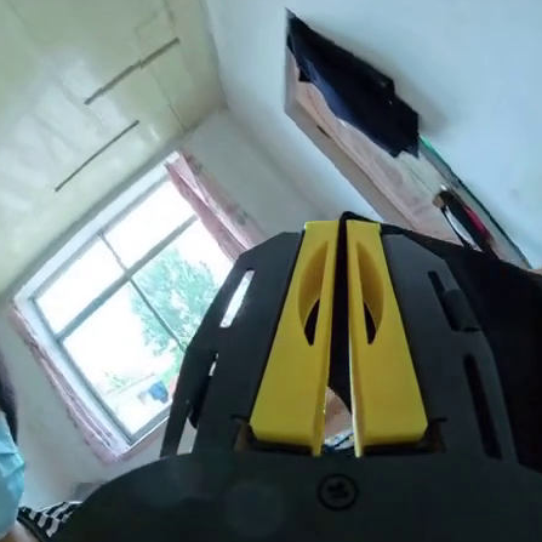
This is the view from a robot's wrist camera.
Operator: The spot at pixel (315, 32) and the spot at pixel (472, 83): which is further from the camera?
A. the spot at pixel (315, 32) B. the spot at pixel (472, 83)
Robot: A.
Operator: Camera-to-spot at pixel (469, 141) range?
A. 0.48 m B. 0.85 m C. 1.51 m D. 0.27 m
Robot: C.
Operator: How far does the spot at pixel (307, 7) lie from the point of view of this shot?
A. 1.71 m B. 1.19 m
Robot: A.
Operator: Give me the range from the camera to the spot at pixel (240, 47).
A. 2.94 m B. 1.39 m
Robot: A.
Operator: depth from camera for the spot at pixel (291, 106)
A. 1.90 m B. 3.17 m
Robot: B.
